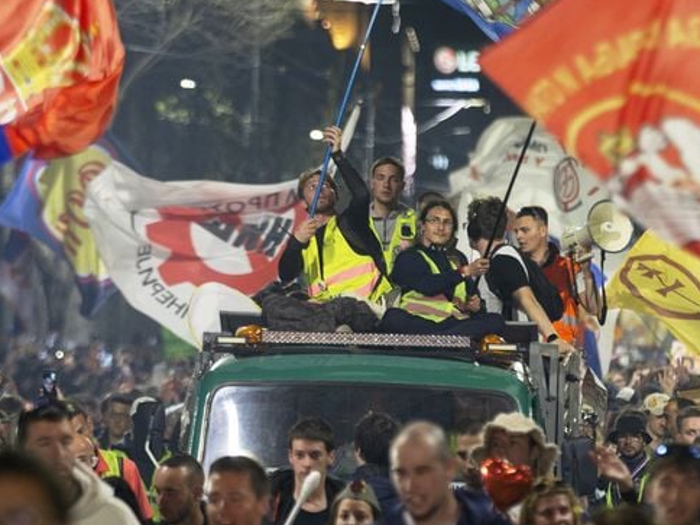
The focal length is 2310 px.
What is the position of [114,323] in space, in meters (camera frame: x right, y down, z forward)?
(-6.61, 1.71, 65.08)

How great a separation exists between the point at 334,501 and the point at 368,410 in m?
2.23

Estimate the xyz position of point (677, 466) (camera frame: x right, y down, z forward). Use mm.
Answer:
(1149, 715, 8133)

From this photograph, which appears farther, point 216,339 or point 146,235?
point 146,235

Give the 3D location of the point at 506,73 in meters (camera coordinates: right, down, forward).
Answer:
(0.54, -0.66, 8.01)

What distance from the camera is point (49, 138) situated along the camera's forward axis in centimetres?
1194

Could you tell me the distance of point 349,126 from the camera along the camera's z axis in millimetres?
16159

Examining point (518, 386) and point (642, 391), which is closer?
point (518, 386)

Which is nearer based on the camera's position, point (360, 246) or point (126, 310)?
point (360, 246)

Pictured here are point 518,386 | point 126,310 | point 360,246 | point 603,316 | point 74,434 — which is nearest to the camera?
point 74,434

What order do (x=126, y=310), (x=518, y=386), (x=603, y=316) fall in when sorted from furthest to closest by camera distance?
(x=126, y=310)
(x=603, y=316)
(x=518, y=386)

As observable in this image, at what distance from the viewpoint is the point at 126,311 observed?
214ft

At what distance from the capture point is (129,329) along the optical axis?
68080mm

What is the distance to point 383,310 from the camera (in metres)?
13.6

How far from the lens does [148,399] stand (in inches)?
573

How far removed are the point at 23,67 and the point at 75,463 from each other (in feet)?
12.2

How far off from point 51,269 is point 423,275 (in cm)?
3616

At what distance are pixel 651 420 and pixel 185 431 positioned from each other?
689 cm

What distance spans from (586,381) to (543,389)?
10.7ft

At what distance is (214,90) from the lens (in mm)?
58586

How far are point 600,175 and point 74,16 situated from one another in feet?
15.6

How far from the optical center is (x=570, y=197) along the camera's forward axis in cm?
3005

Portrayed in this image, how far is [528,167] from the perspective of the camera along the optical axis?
3377 cm
